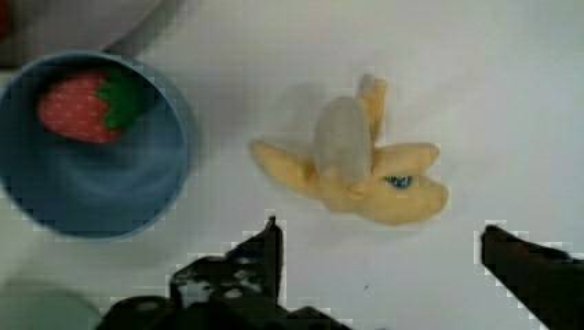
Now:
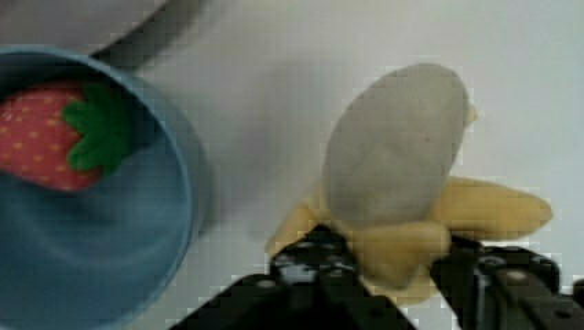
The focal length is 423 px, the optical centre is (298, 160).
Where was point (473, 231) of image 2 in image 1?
moved
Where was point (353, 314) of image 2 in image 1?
on the gripper
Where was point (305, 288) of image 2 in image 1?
on the gripper
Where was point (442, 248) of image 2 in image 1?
moved
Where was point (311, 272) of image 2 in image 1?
on the gripper
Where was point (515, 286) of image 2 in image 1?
on the gripper
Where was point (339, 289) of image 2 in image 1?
on the gripper
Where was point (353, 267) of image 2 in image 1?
on the gripper
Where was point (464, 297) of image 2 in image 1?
on the gripper
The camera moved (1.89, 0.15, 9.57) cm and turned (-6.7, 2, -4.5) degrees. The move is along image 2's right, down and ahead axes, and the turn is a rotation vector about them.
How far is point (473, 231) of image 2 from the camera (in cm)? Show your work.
Match in image 1: it moved, so can't triangulate
Depth ≈ 15.6 cm
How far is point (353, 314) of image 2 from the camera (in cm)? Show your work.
Match in image 1: it moves with the camera, so can't triangulate
Depth ≈ 8.4 cm
